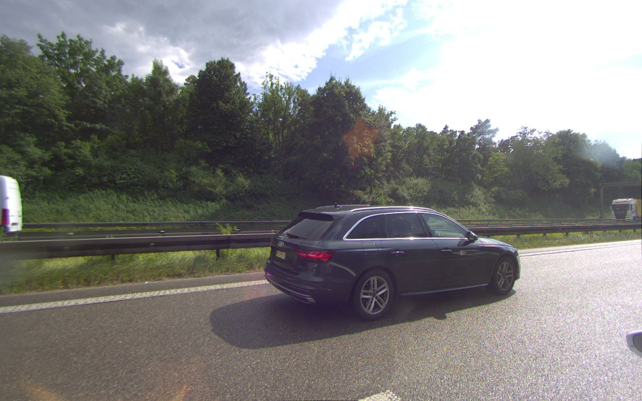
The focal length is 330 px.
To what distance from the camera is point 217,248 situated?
23.3 feet

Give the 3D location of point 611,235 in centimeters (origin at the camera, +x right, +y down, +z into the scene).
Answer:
(1423, 157, 1629)

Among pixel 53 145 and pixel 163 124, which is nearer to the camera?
pixel 53 145

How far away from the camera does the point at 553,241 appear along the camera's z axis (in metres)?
13.4

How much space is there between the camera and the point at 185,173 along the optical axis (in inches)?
1287

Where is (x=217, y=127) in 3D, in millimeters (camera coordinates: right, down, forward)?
(-11682, -8023, 36213)

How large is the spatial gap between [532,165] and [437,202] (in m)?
25.4

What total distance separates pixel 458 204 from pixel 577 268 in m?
43.1

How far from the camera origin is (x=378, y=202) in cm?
4303

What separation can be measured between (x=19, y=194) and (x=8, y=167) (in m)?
18.8

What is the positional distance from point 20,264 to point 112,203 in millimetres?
24141

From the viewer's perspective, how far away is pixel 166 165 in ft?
109

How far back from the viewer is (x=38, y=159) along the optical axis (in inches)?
1088

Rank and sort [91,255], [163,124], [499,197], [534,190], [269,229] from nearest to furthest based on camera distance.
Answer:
[269,229] < [91,255] < [163,124] < [499,197] < [534,190]

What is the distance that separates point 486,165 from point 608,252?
57461 millimetres

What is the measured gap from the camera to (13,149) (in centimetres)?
2778

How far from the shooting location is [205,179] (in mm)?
31178

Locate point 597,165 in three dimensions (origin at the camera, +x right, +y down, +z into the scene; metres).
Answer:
(65.37, -8.58, 78.56)

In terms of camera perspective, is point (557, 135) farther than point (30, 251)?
Yes

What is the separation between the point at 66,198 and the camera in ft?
43.4

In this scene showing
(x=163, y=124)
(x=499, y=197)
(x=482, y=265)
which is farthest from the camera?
(x=499, y=197)

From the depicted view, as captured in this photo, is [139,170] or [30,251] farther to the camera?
[139,170]

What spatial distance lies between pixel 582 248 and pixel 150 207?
95.4ft
